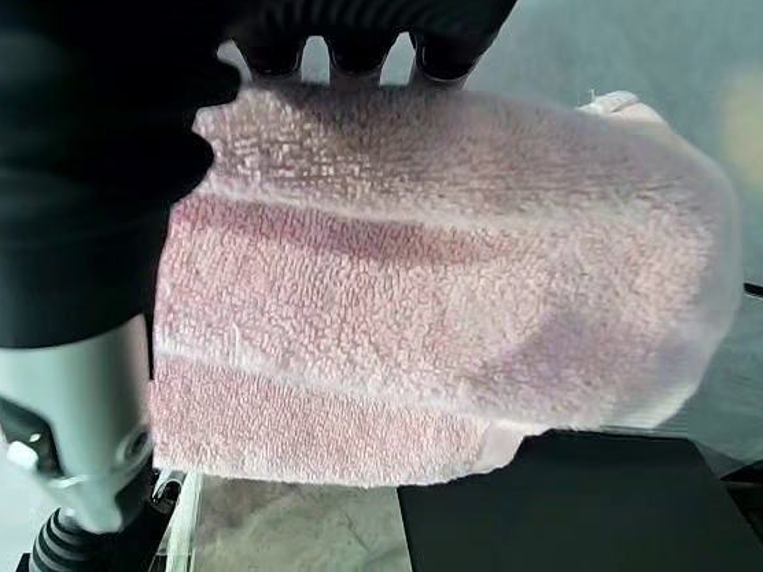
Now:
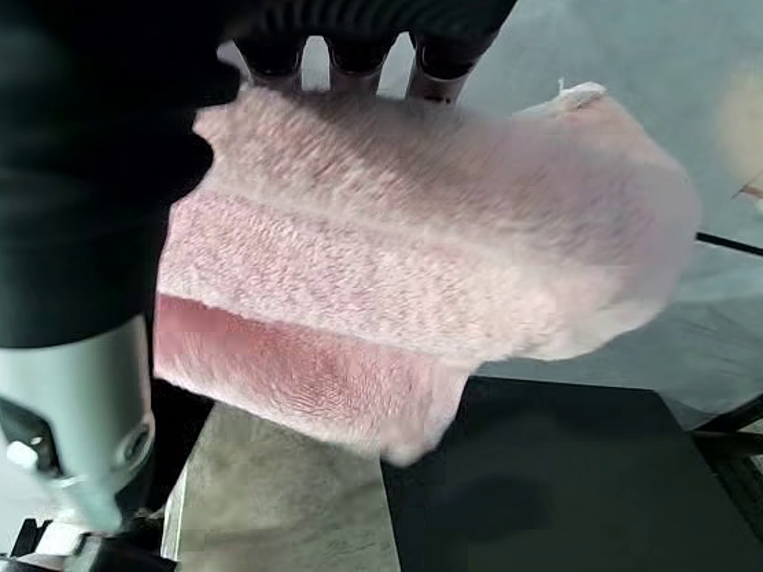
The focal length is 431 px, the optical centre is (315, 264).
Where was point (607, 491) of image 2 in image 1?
[645, 553]
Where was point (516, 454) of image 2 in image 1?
[549, 513]
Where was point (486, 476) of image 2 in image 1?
[519, 539]
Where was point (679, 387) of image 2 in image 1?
[715, 435]
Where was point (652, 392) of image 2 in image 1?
[686, 440]
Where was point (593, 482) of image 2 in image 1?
[630, 543]
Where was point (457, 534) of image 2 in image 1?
out of view
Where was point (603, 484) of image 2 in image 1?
[640, 546]
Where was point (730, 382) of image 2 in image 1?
out of view
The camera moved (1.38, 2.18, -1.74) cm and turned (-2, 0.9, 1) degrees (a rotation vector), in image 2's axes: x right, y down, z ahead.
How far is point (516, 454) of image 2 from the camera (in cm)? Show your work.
Match in image 1: (549, 513)
Lens distortion: small
Without the rotation = (549, 513) rotated by (2, -0.9, -1) degrees = (540, 487)
Disparity in y = 487 - 454 = 33 px
Pixels from centre = 487 - 264 = 223 px
Depth = (focal length * move down - pixels from centre * move ahead) / disparity = (431 * 2.18 - 223 * (-1.74)) / 33 = (939.58 - (-388.02)) / 33 = 1327.6 / 33 = 40.2 cm
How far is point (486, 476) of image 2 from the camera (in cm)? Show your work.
Match in image 1: (519, 539)
Lens distortion: small
Without the rotation = (519, 539) rotated by (2, -0.9, -1) degrees = (511, 513)
Disparity in y = 513 - 476 = 37 px
Pixels from centre = 513 - 264 = 249 px
Depth = (focal length * move down - pixels from centre * move ahead) / disparity = (431 * 2.18 - 249 * (-1.74)) / 37 = (939.58 - (-433.26)) / 37 = 1372.84 / 37 = 37.1 cm
